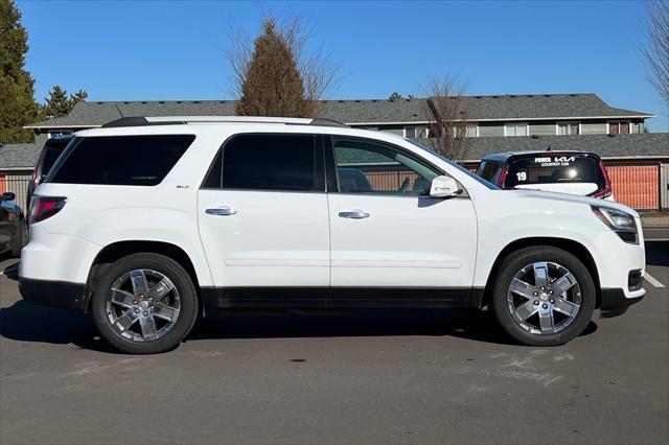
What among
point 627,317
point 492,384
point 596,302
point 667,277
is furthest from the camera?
point 667,277

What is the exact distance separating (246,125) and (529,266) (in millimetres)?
2779

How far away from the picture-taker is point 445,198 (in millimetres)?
5930

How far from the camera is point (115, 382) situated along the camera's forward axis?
17.3 ft

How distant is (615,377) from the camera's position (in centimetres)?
530

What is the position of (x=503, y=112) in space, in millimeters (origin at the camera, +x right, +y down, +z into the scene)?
(9392, -6135, 38438)

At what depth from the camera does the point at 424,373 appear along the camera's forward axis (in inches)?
214

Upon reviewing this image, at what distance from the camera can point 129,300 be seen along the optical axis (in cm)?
593

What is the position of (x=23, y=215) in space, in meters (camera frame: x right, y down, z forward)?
(-5.84, -0.13, 12.98)

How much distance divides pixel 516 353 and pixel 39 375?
3941mm

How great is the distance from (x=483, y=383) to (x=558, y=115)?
3509cm

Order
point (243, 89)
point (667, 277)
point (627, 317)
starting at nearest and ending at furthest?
1. point (627, 317)
2. point (667, 277)
3. point (243, 89)

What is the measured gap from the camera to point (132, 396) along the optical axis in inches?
196

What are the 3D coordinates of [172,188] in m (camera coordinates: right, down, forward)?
(-1.38, -0.29, 5.91)

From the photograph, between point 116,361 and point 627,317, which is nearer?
point 116,361

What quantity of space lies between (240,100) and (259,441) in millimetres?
16485

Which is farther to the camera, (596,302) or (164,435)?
(596,302)

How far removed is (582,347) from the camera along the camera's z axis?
6.13 meters

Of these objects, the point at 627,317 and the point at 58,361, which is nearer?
the point at 58,361

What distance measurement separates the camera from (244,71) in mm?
19578

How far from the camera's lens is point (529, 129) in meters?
38.3

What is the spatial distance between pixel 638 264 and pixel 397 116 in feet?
106

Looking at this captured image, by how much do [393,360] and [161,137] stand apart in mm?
2806
